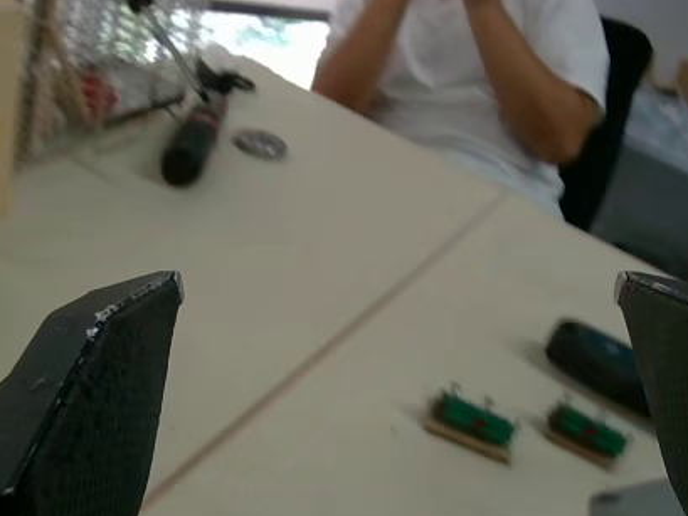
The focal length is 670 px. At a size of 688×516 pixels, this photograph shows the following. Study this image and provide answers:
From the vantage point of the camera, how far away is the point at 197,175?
51.5 cm

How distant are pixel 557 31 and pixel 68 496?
102.7cm

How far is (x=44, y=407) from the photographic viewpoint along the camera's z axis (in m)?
0.06

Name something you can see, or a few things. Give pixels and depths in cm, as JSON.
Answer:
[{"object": "seated person", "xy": [471, 26], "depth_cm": 90.2}]

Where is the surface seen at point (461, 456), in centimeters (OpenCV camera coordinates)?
(6.3, 10.6, 35.7)

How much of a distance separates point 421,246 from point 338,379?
0.21 metres

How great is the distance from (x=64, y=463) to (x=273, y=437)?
27.1cm

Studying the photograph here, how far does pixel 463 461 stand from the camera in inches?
13.94

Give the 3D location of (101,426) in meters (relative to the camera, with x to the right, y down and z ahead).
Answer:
(-0.026, 0.018, 0.072)

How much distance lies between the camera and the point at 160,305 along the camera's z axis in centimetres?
9.2

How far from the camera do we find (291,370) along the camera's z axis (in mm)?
372

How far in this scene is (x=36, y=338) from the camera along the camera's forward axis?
0.07 metres

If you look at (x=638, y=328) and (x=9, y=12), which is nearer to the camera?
(x=638, y=328)

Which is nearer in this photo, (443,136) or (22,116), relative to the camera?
(22,116)

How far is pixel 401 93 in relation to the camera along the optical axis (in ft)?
3.33

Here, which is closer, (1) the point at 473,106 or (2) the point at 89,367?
(2) the point at 89,367

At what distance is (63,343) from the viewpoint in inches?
2.82

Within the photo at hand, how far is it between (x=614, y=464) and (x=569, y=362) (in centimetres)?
8.0
